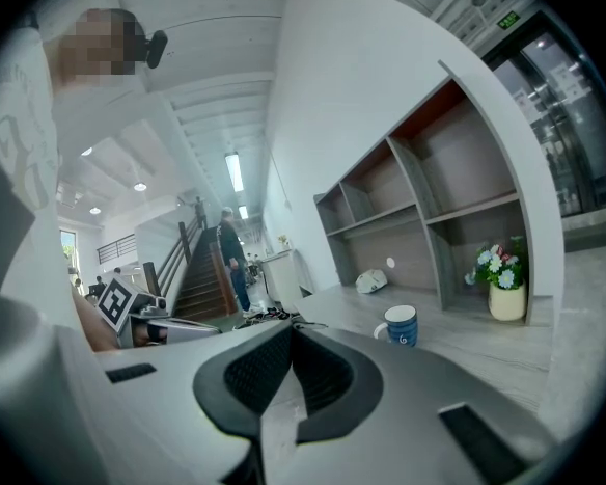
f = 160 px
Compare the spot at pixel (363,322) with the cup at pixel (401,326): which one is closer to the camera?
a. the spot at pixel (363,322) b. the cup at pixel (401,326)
b

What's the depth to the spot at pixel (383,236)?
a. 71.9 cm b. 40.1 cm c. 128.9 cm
a

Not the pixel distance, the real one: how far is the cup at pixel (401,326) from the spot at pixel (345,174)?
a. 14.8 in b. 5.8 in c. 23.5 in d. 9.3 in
c

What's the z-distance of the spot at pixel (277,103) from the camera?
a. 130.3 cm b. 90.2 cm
a

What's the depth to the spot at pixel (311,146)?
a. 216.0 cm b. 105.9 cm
b

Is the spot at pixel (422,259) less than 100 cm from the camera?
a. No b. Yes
b

